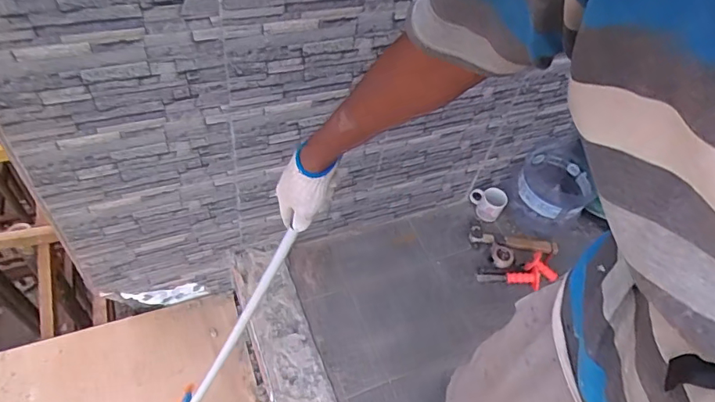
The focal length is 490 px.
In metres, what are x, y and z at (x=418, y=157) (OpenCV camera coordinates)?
(0.175, -0.123, 1.381)

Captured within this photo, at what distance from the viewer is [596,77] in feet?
0.86

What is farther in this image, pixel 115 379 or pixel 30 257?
pixel 30 257

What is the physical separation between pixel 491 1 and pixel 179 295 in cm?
128.4

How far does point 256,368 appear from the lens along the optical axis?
1.35 m

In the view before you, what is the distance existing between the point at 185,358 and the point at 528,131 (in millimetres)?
1218

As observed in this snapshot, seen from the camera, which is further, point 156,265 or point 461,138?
point 461,138

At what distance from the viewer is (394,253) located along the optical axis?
1.54 meters

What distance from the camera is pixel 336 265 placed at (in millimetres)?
1460

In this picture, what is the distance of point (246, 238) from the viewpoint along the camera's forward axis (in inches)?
51.77

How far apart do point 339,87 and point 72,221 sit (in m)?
0.62

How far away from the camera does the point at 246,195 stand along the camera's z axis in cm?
117.8

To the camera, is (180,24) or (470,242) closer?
(180,24)

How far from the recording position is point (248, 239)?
4.335ft

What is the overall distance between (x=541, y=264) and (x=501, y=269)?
127 mm

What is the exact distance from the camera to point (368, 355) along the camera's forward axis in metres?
1.32

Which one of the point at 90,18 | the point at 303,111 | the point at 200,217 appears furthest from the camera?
the point at 200,217

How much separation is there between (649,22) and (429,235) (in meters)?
1.44

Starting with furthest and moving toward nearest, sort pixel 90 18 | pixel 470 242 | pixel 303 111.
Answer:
1. pixel 470 242
2. pixel 303 111
3. pixel 90 18

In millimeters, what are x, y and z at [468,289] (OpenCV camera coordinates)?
(338, 271, 1484)

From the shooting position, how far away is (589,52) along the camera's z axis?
0.25 meters

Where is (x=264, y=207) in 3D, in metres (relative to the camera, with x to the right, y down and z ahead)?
(-0.241, 0.017, 1.251)

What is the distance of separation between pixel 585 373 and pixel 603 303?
8.6cm
